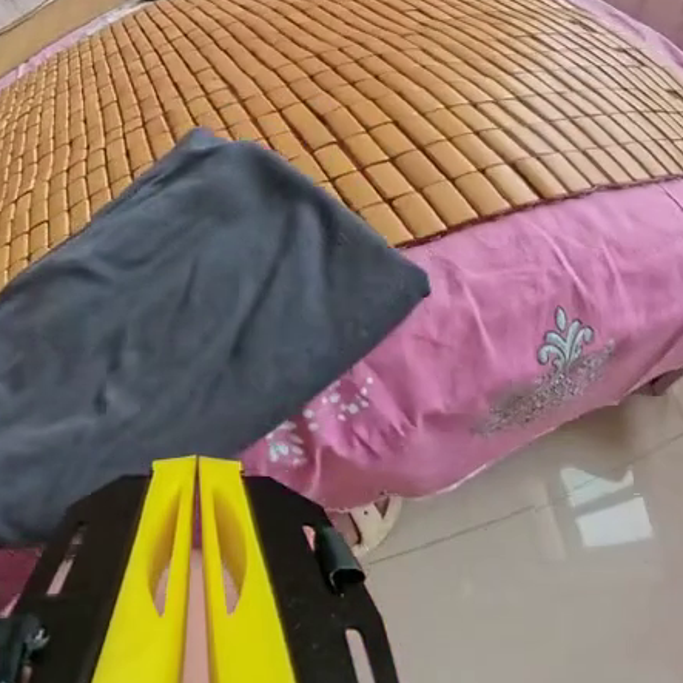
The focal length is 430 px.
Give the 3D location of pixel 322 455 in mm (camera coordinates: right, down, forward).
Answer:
(-9, 63, 240)

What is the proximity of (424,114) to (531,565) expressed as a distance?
601 mm

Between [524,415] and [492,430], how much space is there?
0.030 metres

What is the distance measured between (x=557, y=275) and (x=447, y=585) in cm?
51.2

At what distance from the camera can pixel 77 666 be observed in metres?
0.043

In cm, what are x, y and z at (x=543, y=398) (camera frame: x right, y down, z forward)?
(14.6, 3.2, 30.5)

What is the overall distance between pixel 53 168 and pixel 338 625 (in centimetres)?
50.0

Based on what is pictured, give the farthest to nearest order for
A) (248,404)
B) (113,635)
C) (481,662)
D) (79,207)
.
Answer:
(481,662), (79,207), (248,404), (113,635)

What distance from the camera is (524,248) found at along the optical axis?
0.256m

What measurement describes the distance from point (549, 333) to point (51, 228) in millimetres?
388

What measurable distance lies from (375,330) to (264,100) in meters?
0.258

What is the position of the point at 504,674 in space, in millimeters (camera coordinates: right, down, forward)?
(284, 448, 510)

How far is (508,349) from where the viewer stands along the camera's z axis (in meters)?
0.252

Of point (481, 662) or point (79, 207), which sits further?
point (481, 662)

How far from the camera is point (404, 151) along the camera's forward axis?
30.5 centimetres

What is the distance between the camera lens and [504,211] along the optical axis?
269 millimetres

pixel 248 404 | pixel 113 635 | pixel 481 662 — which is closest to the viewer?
pixel 113 635

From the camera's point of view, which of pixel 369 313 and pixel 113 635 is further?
pixel 369 313

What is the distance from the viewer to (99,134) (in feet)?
1.315

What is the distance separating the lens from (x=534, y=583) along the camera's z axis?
579 millimetres

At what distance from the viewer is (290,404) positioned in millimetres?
226

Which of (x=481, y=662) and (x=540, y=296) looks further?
(x=481, y=662)

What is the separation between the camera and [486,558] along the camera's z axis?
602 millimetres
